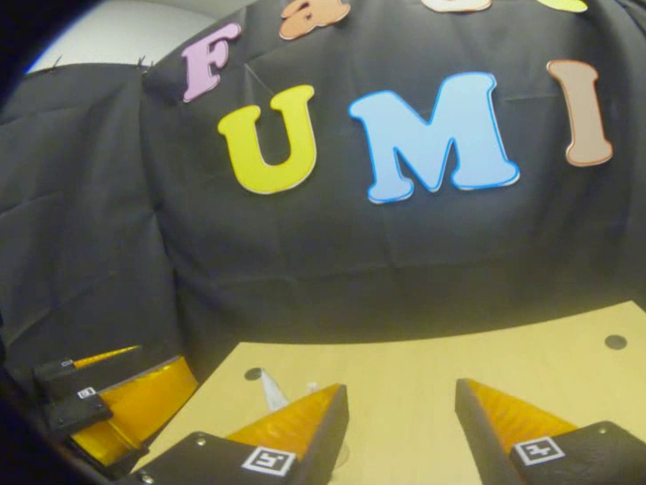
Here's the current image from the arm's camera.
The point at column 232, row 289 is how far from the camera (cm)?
approx. 92.1 centimetres
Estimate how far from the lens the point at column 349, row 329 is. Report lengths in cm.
approx. 76.9 centimetres
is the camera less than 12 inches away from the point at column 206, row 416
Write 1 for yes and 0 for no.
0
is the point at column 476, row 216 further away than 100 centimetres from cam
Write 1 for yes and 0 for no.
0
